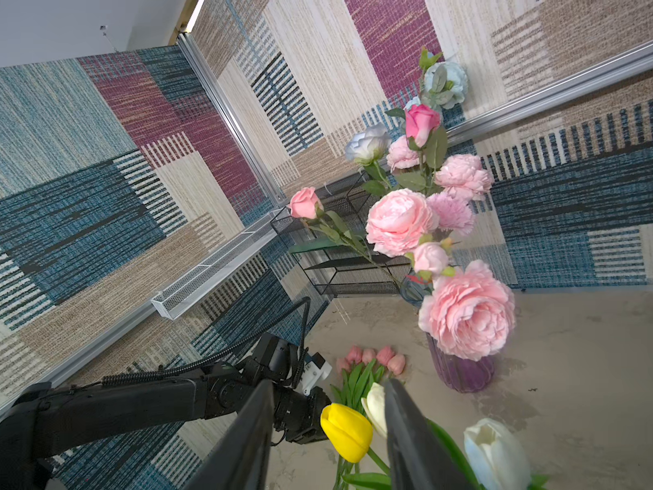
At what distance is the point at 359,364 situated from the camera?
677mm

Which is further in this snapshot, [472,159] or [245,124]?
[245,124]

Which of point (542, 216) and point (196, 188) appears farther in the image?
point (196, 188)

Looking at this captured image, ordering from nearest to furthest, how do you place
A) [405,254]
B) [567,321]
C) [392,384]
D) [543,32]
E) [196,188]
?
[392,384], [405,254], [543,32], [567,321], [196,188]

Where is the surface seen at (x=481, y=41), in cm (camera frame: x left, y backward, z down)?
(-26.9, -46.9, -32.9)

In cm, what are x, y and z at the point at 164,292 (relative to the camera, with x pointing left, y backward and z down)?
(40.9, -70.1, 11.2)

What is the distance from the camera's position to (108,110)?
68.8 cm

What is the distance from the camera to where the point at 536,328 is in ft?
1.82

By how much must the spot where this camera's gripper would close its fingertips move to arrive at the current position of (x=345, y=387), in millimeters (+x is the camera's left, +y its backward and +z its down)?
(-44, -563, 266)

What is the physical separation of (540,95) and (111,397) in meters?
0.75

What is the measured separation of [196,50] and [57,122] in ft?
1.37

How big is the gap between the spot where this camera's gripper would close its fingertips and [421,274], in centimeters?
13.8

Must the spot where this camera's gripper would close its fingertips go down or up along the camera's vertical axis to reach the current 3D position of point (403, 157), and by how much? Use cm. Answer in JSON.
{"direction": "up", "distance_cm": 18.1}

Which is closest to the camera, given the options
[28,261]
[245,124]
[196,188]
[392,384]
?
[392,384]

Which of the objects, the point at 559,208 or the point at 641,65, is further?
the point at 559,208

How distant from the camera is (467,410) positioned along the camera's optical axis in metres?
0.50

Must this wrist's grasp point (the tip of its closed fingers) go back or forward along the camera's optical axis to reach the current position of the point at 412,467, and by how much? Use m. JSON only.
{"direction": "back", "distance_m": 0.028}

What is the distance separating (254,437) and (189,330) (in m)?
0.80

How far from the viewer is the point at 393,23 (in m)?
0.52

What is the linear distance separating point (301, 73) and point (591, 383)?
814 mm

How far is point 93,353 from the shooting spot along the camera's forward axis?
60.1 cm

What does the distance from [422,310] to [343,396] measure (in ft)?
1.60

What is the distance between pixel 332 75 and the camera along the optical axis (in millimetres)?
642

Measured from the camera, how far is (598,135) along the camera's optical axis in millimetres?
460

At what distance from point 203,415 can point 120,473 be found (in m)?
0.43

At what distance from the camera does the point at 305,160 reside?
2.743 ft

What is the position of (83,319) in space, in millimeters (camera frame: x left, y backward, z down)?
(537, -617, 155)
